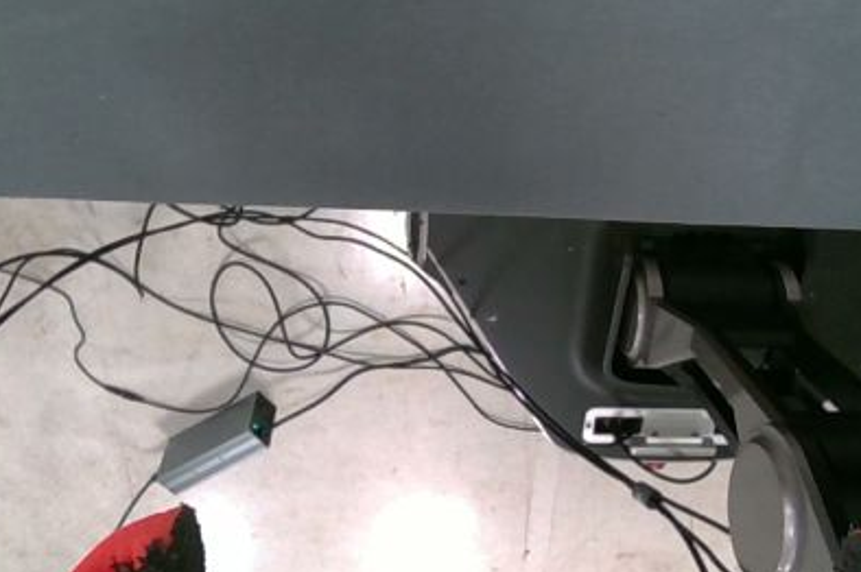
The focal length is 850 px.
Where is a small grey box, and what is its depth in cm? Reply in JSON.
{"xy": [217, 444], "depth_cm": 139.2}
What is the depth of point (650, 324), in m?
0.876
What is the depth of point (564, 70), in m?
0.210
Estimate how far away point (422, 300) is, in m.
1.337
